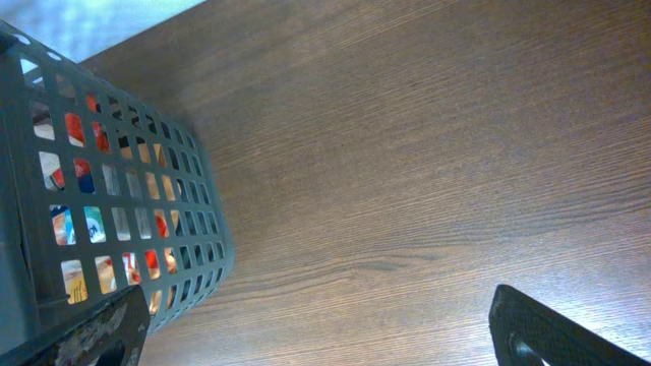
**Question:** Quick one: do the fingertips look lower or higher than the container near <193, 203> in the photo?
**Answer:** Lower.

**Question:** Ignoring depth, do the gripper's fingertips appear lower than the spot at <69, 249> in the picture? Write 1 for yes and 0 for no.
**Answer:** 1.

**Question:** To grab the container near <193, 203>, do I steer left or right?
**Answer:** Left.

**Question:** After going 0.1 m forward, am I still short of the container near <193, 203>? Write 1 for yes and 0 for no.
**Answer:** 1

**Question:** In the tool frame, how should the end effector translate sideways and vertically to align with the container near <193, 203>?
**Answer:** Left: 0.143 m / down: 0.101 m.

